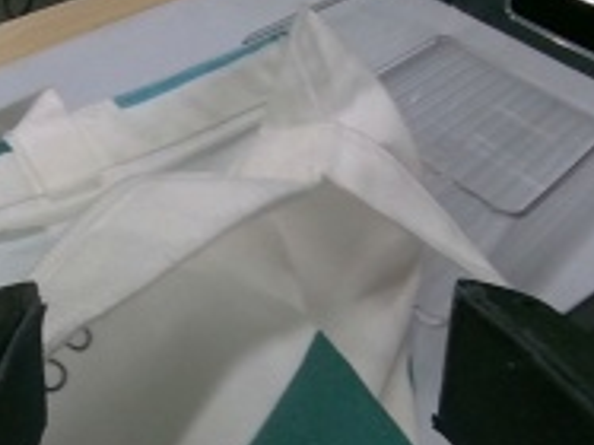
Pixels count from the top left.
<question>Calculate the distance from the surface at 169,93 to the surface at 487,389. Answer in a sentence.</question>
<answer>The 3D distance between the surface at 169,93 and the surface at 487,389 comes to 20 cm.</answer>
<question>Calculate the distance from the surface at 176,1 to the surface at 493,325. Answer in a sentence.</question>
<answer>The 3D distance between the surface at 176,1 and the surface at 493,325 comes to 47 cm.</answer>
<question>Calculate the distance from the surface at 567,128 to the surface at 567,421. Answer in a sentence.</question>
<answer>The 3D distance between the surface at 567,128 and the surface at 567,421 comes to 45 cm.</answer>
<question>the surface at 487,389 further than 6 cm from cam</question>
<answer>Yes.</answer>
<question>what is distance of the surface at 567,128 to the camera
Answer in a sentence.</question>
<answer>The camera is separated from the surface at 567,128 by 50 cm.</answer>
